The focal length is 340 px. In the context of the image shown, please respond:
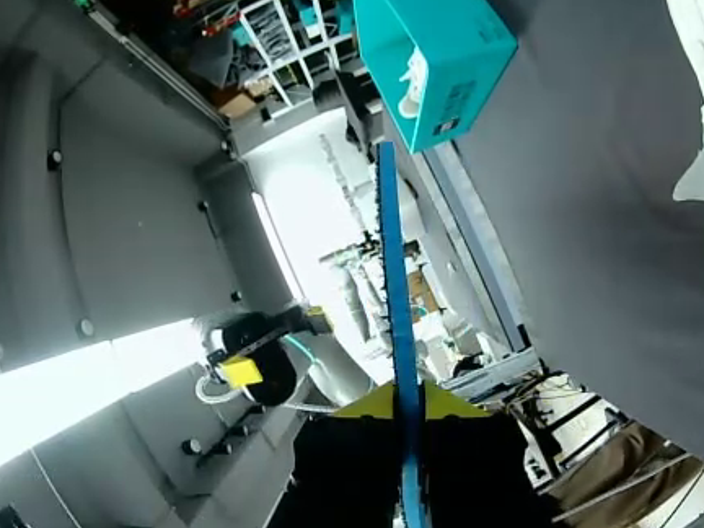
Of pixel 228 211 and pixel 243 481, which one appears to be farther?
pixel 228 211

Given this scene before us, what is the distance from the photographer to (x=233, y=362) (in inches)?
11.42

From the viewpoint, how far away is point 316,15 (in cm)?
302.2

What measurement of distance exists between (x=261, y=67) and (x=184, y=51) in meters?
1.061

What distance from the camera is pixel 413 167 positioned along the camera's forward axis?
5.218 feet

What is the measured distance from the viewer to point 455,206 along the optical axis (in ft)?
4.155

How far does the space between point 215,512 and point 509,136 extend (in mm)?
2810

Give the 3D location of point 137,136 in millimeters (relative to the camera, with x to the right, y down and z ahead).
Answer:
(-2739, -1518, 3447)

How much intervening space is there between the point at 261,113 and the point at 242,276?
101.67 inches

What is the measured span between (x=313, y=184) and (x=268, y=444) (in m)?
3.605

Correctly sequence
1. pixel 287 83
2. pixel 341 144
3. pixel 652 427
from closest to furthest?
1. pixel 652 427
2. pixel 287 83
3. pixel 341 144

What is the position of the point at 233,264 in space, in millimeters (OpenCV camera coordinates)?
(-1883, 19, 5221)

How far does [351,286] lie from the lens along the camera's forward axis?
1760mm

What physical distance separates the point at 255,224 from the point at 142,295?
96.87 inches

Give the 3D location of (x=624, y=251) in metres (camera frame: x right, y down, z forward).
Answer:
(0.342, -0.014, 0.333)

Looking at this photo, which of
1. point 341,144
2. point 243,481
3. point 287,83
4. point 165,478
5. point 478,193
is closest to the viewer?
point 478,193

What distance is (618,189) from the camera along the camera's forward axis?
303 mm

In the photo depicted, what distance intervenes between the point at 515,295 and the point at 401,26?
781 millimetres

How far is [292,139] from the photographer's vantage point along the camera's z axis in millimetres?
5090

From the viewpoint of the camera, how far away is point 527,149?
47.7cm

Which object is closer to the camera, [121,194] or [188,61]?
[188,61]

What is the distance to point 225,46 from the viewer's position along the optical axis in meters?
2.726

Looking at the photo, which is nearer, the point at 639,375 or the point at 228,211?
the point at 639,375
